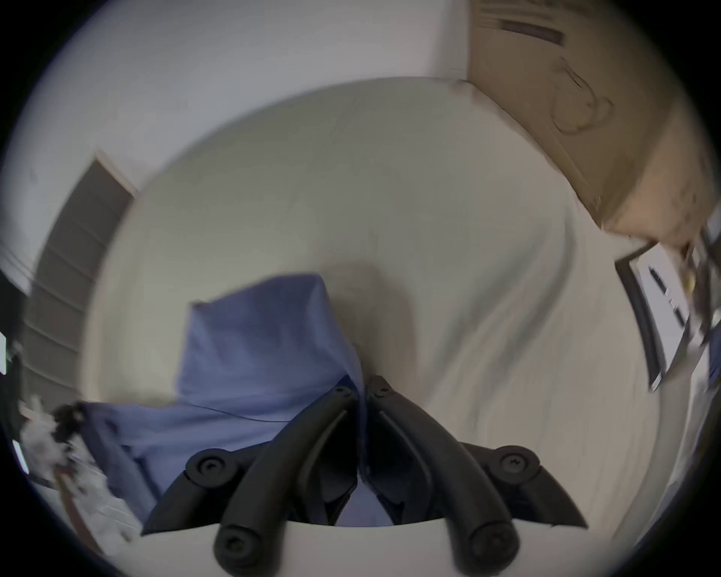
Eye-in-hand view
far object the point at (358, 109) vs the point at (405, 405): The point at (358, 109).
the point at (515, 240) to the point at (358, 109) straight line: 14.0 inches.
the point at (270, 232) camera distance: 8.2 inches.
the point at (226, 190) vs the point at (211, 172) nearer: The point at (226, 190).
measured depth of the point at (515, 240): 6.1 inches.
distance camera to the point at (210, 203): 10.5 inches.
